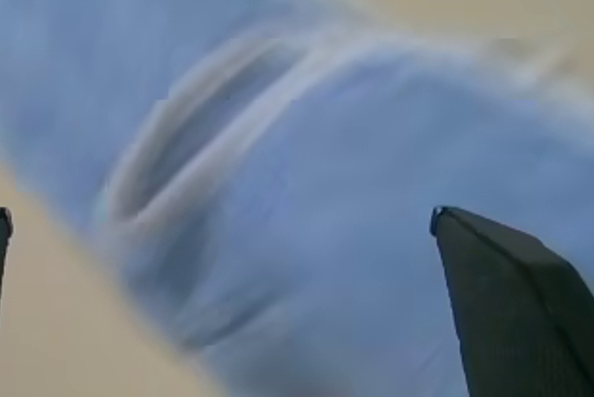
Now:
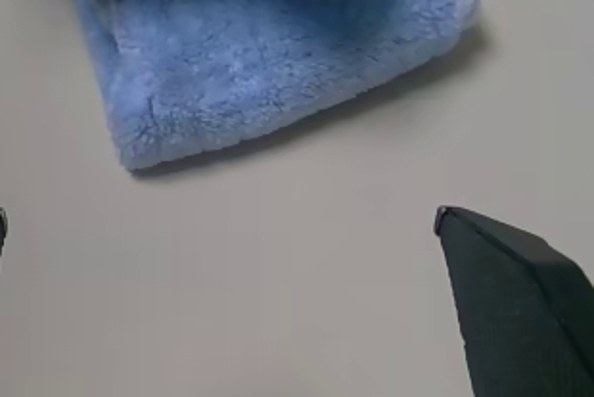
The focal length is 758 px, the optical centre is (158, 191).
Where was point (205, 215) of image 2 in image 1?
[94, 286]
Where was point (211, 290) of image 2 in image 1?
[123, 350]
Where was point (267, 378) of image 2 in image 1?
out of view
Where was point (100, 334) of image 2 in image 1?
out of view
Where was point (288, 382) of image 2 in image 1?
out of view
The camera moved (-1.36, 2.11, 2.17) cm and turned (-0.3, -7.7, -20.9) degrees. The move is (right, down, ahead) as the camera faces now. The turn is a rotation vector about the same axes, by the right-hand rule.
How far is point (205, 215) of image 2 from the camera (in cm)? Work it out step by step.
Match in image 1: (94, 286)
Lens distortion: small
Without the rotation = (94, 286) rotated by (0.3, 7.7, 20.9) degrees = (165, 271)
Shift in y = 271 - 215 = 56 px
Pixels from centre = 271 - 191 = 80 px
Depth = (focal length × move down - pixels from centre × move ahead) / shift = (758 × 2.11 - 80 × 2.17) / 56 = (1599.38 - 173.6) / 56 = 1425.78 / 56 = 25.5 cm
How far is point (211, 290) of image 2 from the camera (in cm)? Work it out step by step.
Match in image 1: (123, 350)
Lens distortion: small
Without the rotation = (123, 350) rotated by (0.3, 7.7, 20.9) degrees = (169, 341)
Shift in y = 341 - 290 = 51 px
Pixels from centre = 341 - 191 = 150 px
Depth = (focal length × move down - pixels from centre × move ahead) / shift = (758 × 2.11 - 150 × 2.17) / 51 = (1599.38 - 325.5) / 51 = 1273.88 / 51 = 25.0 cm
